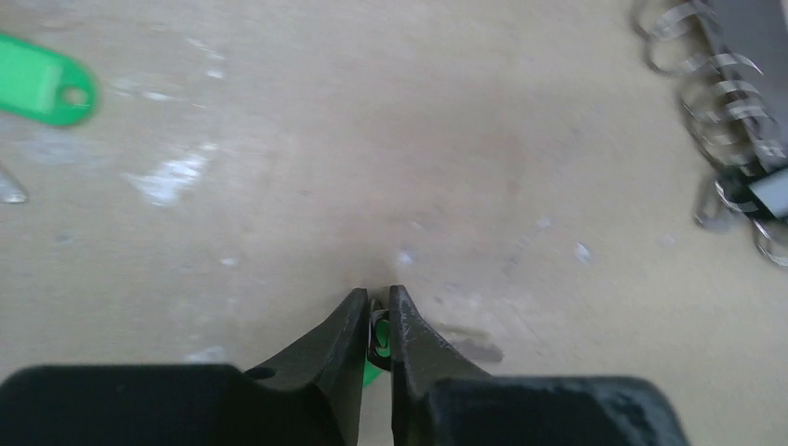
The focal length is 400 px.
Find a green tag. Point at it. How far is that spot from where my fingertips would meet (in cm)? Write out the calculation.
Where the fingertips would meet: at (378, 294), depth ≈ 14.8 cm
Green tag: at (47, 85), depth ≈ 12.2 cm
Ahead = object depth - fingertip depth = 12.2 - 14.8 = -2.6 cm
Right of the fingertips ≈ -10.1 cm
Down from the fingertips ≈ -6.9 cm
Straight-line distance = sqrt(ahead^2 + right^2 + down^2) = sqrt((-2.6)^2 + (-10.1)^2 + (-6.9)^2) = 12.5 cm
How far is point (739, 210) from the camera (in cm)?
16.2
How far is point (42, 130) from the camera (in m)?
0.128
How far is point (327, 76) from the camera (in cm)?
13.5
